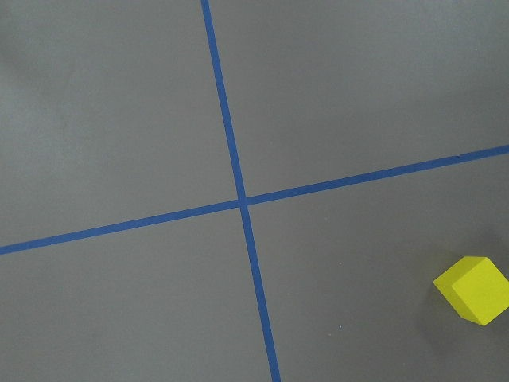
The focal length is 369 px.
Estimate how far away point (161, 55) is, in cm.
48.7
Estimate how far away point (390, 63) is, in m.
0.47
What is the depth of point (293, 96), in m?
0.47
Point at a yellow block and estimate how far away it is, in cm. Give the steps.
Pixel: (471, 289)
Opposite edges: (453, 308), (499, 270)
Apparent size = √((499 - 453)² + (308 - 270)²) = 60 px
Real size ≈ 6.6 cm
Depth = focal length · real size / apparent size = 369 · 6.6 / 60 = 40.6 cm
